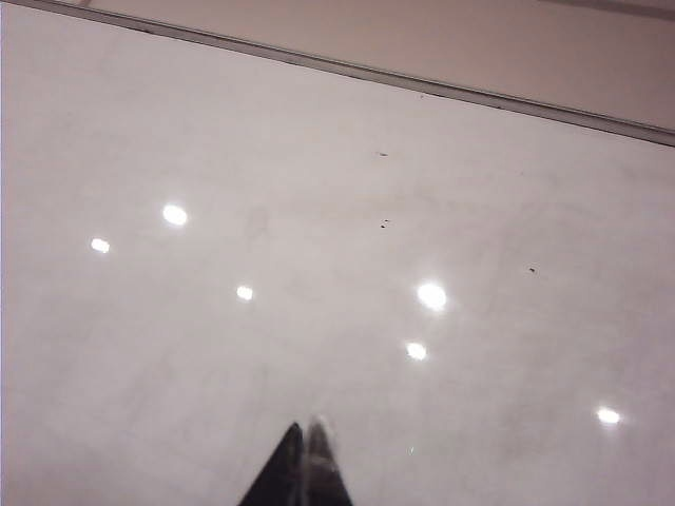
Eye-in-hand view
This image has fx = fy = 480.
Prompt: Taking 96 cm as the threshold, is the surface at (562, 111) beyond it from the camera? True or false?
Response: false

Prompt: Camera distance of the whiteboard near (317, 211)? Give it in centimeters.
Response: roughly 44.5 cm

Prompt: From this vantage point, how far off is the surface at (177, 172)? Give it in centimeters.
Response: roughly 47.8 cm

Prompt: the surface at (325, 22) or the surface at (344, 328) nearer to camera
Response: the surface at (344, 328)

Prompt: depth from camera for the surface at (608, 92)
Give it in centimeters.
Response: roughly 46.2 cm

Prompt: Distance, the whiteboard near (317, 211) to the surface at (177, 172)? Give it in centimeters.
Response: roughly 15.0 cm

